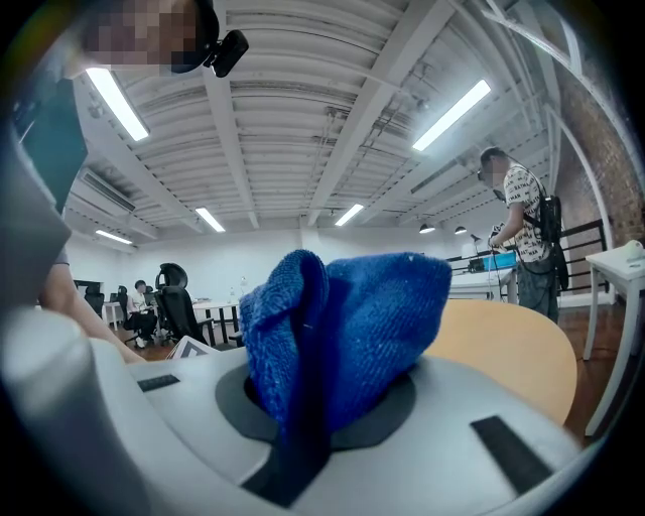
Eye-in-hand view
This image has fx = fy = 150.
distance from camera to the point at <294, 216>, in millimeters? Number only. 4156
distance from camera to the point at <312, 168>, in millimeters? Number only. 2519
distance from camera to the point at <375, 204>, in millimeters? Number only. 3919
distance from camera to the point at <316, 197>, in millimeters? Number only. 3145
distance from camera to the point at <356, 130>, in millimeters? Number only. 1451
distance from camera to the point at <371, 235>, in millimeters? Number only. 4744
